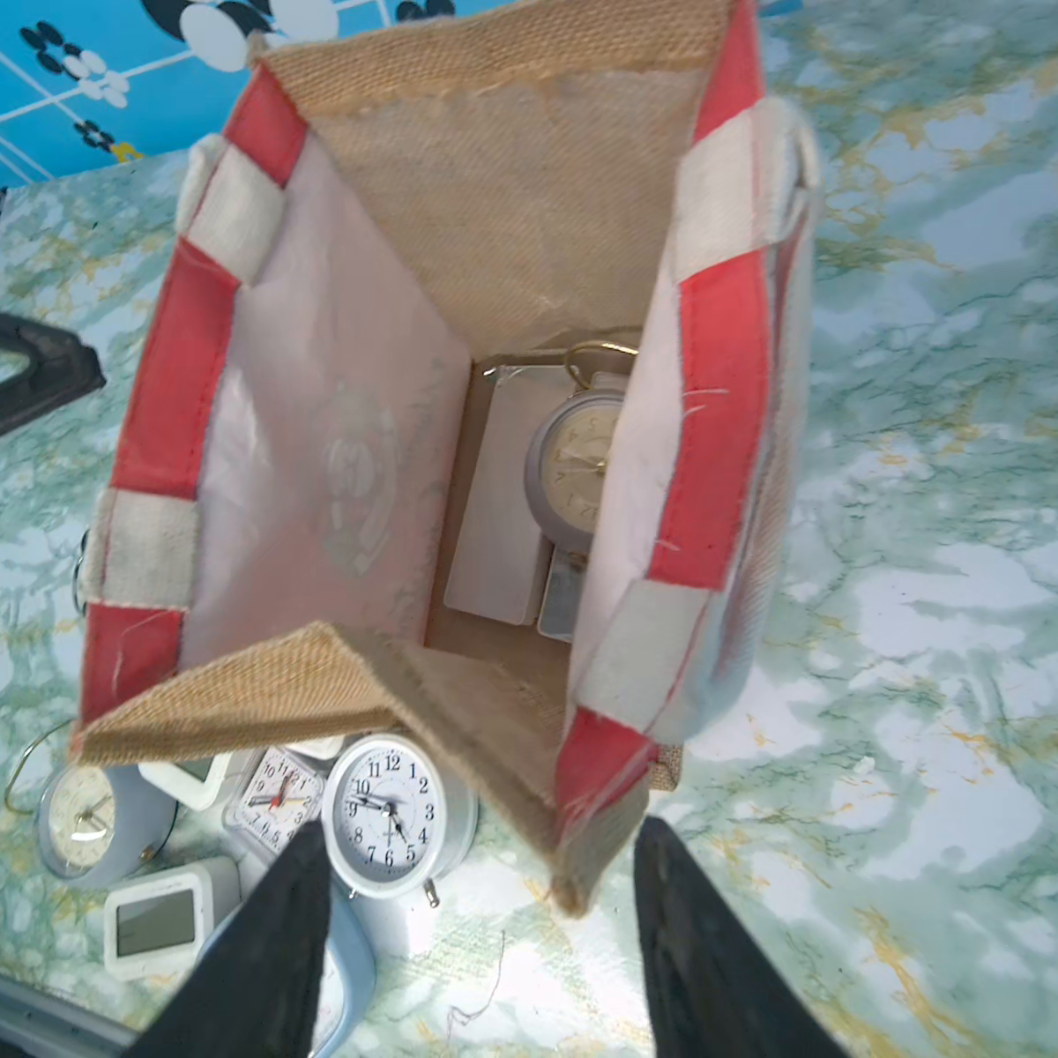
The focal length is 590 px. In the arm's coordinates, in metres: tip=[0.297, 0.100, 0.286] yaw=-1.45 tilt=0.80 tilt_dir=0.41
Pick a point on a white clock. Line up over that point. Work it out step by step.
White clock: pixel (398, 806)
Spot straight below the gripper: (511, 818)
Offset right in the picture ≈ -0.108 m
Offset up in the picture ≈ -0.026 m, ignoring height (the point only appears above the landing spot because of the viewpoint)
Picture right, in the arm's axes = (cos(yaw), sin(yaw)) = (cos(-1.45), sin(-1.45)) = (0.121, -0.993)
Picture up, in the arm's axes = (-sin(yaw), cos(yaw)) = (0.993, 0.121)
Move = offset right × picture right + offset up × picture up = -0.108 × (0.121, -0.993) + (-0.026) × (0.993, 0.121) = (-0.039, 0.104) m
New position = tip + move = (0.297, 0.100) + (-0.039, 0.104) = (0.258, 0.204) m
Length of the move = √((-0.039)² + 0.104²) = 0.111 m
Already lined up (within 0.02 m)? 0.111 ≥ 0.02, so no
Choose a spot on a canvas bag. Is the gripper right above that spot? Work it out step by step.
Canvas bag: pixel (462, 189)
Spot straight below the gripper: (511, 818)
Offset right in the picture ≈ -0.029 m
Offset up in the picture ≈ 0.227 m
Picture right, in the arm's axes = (cos(yaw), sin(yaw)) = (cos(-1.45), sin(-1.45)) = (0.121, -0.993)
Picture up, in the arm's axes = (-sin(yaw), cos(yaw)) = (0.993, 0.121)
Move = offset right × picture right + offset up × picture up = -0.029 × (0.121, -0.993) + 0.227 × (0.993, 0.121) = (0.222, 0.056) m
New position = tip + move = (0.297, 0.100) + (0.222, 0.056) = (0.519, 0.156) m
Length of the move = √(0.222² + 0.056²) = 0.229 m
Lined up (within 0.02 m)? 0.229 ≥ 0.02, so no
